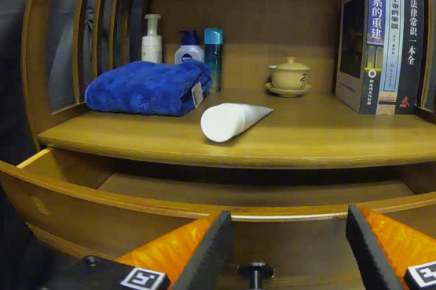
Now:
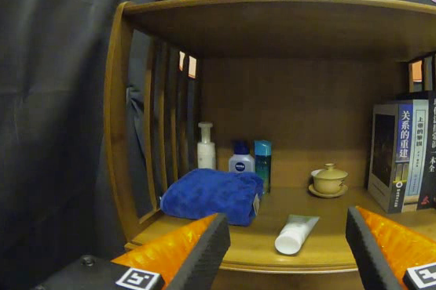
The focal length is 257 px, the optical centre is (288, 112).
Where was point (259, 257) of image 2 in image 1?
[184, 146]
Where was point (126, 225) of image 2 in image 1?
[33, 109]
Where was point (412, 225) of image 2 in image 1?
[390, 125]
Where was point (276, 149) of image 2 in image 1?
[231, 41]
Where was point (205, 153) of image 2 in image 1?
[149, 46]
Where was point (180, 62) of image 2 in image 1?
out of view
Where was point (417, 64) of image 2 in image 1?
out of view
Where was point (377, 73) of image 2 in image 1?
out of view
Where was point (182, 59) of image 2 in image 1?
out of view
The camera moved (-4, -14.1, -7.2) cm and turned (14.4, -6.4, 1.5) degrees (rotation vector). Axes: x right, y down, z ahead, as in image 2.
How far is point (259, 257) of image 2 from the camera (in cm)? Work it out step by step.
In image 1: (184, 146)
Lens distortion: too large to triangulate
Depth ≈ 32.3 cm
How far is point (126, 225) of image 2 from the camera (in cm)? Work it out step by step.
In image 1: (33, 109)
Lens distortion: too large to triangulate
Depth ≈ 30.4 cm
